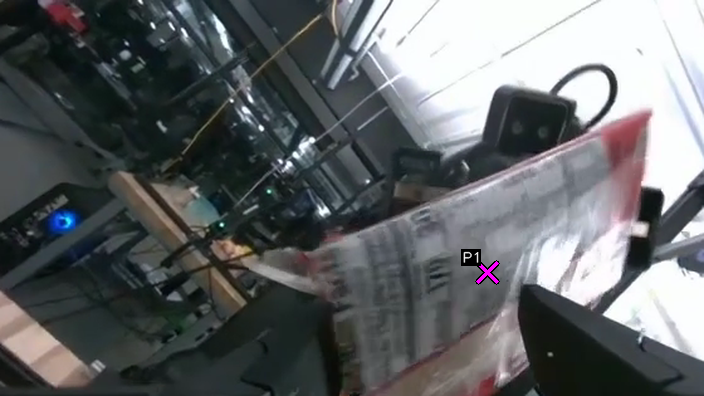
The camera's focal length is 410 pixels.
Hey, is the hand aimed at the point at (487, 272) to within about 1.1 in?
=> yes
